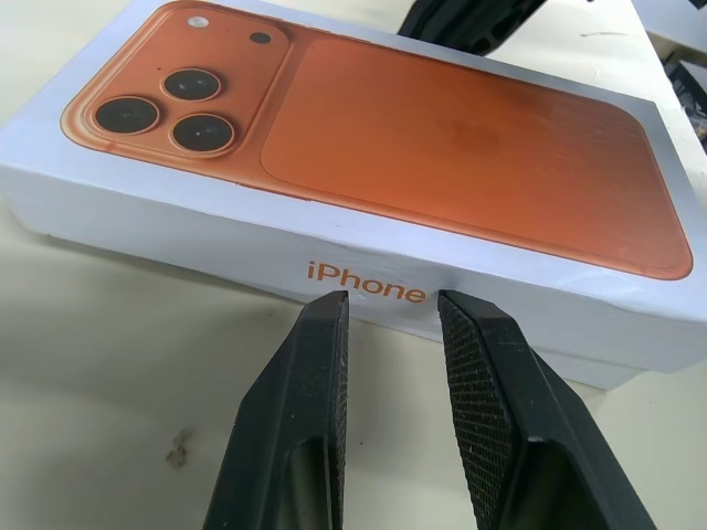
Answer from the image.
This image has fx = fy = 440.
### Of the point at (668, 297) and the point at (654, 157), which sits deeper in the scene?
The point at (654, 157)

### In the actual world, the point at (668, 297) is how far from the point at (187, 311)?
117mm

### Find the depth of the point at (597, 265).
100mm

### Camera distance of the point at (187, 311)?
116mm

